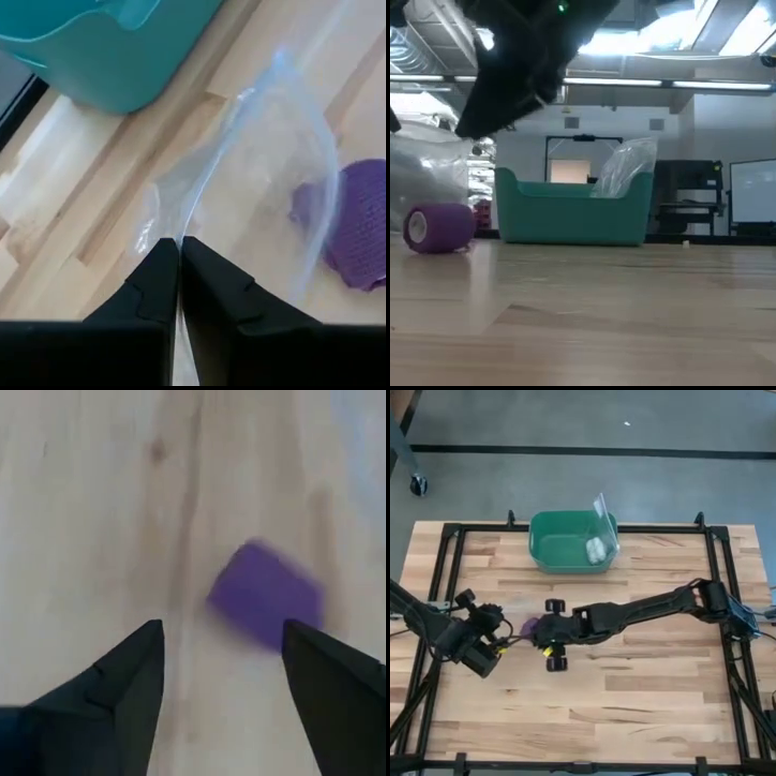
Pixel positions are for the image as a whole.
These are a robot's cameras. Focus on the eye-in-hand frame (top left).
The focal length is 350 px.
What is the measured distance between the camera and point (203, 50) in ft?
1.090

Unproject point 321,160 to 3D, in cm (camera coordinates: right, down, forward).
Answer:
(8.6, -2.2, 25.2)

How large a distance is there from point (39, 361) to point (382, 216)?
19.5cm

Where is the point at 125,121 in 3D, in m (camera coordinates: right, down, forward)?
(-0.065, -0.069, 0.329)

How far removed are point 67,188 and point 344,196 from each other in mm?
234

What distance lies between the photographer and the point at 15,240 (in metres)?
0.317

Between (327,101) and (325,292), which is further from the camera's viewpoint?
(327,101)

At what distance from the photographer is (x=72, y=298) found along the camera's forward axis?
270 millimetres

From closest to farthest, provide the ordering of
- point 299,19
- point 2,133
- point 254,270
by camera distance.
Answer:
1. point 254,270
2. point 299,19
3. point 2,133

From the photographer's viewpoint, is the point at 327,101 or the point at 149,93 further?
the point at 149,93

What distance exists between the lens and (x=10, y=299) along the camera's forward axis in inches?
11.41

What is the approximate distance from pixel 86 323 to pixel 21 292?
30.0cm

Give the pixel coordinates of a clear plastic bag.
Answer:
[262,161]

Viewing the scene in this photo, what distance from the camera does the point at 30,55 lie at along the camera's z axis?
0.260m

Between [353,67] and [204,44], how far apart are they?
13.2cm

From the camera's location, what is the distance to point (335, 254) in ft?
0.673

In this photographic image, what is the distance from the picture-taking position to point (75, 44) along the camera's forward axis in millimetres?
235

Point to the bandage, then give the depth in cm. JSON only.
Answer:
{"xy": [383, 223], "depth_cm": 19.2}

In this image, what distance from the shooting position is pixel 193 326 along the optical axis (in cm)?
8.5
